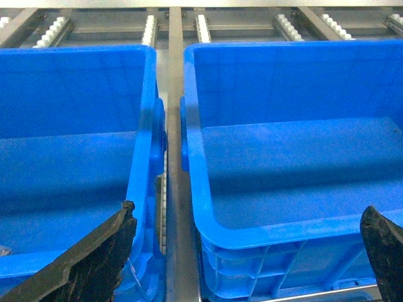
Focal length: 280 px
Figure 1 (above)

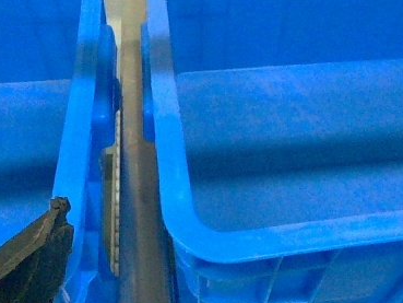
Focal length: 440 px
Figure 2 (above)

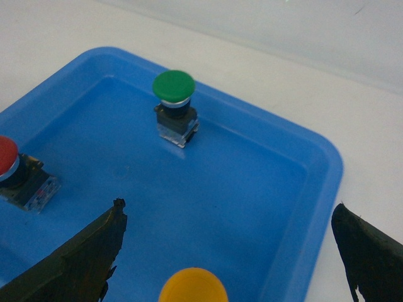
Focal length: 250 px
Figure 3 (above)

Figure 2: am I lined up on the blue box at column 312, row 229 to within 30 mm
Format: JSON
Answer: {"estimate": false}
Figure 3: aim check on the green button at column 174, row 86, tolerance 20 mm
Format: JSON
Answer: {"estimate": false}
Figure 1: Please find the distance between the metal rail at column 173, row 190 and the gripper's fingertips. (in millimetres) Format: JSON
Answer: {"estimate_mm": 316}
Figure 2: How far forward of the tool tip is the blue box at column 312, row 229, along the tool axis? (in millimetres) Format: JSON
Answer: {"estimate_mm": 74}
